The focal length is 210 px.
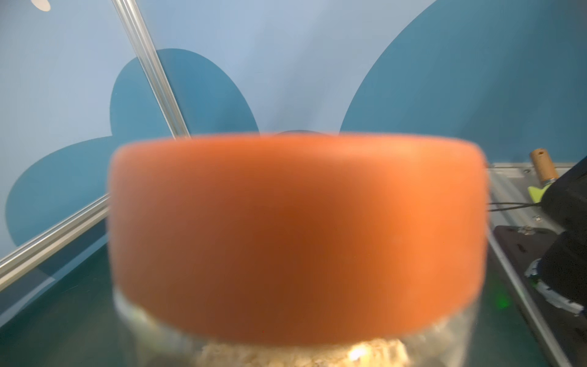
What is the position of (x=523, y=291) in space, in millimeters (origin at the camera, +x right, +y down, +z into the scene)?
(292, 107, 255)

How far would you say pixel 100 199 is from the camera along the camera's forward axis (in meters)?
0.433

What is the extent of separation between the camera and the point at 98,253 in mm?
409

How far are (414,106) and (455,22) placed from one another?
0.132 meters

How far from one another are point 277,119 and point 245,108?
8.6 cm

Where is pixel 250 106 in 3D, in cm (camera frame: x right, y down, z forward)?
(-10.1, -21.7, 52.1)

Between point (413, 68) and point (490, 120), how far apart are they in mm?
187

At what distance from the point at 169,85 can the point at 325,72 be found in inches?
15.92

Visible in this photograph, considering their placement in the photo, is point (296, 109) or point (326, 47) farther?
point (296, 109)

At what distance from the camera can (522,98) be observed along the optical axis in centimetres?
38.1

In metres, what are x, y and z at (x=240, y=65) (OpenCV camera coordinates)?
(-0.114, -0.288, 0.475)

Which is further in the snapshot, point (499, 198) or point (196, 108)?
point (196, 108)

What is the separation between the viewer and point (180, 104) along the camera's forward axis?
569mm

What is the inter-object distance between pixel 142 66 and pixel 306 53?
1.295ft

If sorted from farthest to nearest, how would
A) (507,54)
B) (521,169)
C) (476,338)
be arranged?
(521,169)
(507,54)
(476,338)

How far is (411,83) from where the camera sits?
16.28 inches

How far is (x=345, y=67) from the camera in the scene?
1.399ft

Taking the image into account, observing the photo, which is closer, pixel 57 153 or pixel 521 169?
pixel 57 153

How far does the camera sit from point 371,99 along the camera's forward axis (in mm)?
446

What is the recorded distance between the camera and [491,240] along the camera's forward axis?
12.47 inches

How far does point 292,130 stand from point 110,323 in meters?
0.477

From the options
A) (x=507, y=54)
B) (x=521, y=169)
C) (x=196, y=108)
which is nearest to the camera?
(x=507, y=54)

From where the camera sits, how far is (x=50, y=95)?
0.359 m
